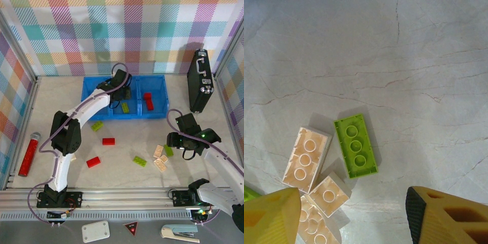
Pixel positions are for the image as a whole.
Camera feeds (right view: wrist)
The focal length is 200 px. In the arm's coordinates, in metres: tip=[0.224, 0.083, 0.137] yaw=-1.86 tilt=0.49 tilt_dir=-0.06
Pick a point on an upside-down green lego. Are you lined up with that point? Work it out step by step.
Upside-down green lego: at (356, 145)
Spot straight below the gripper: (366, 157)
Offset right in the picture ≈ -0.010 m
Offset up in the picture ≈ 0.014 m
Picture right, in the arm's axes = (cos(yaw), sin(yaw)) = (cos(-1.86), sin(-1.86)) = (-0.285, -0.958)
Picture up, in the arm's axes = (-sin(yaw), cos(yaw)) = (0.958, -0.285)
Move = offset right × picture right + offset up × picture up = -0.010 × (-0.285, -0.958) + 0.014 × (0.958, -0.285) = (0.016, 0.006) m
Target = tip + move = (0.224, 0.083) + (0.016, 0.006) = (0.240, 0.089) m
Length of the move = √(0.016² + 0.006²) = 0.017 m
Lined up (within 0.02 m)? 0.017 < 0.02, so yes
